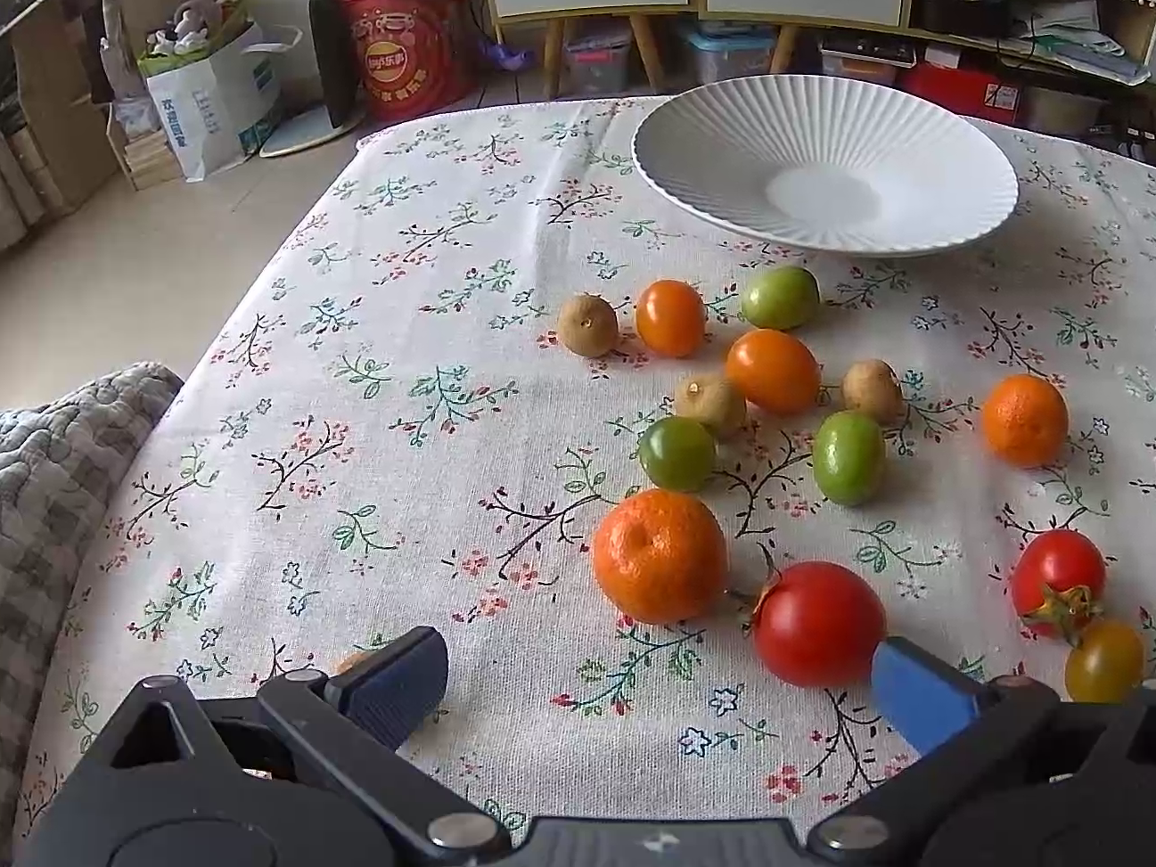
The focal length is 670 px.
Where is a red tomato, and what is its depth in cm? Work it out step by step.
Pixel: (821, 621)
Opposite edges: (819, 561), (819, 685)
Size in pixels = 685 − 561 = 124 px
True size ≈ 3.6 cm
Depth = focal length × true size ÷ size in pixels = 670 × 3.6 ÷ 124 = 19.5 cm
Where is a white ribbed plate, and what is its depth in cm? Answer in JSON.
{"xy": [811, 162], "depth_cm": 35.5}
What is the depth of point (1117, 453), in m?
0.244
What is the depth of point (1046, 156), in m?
0.392
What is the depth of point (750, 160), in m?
0.350
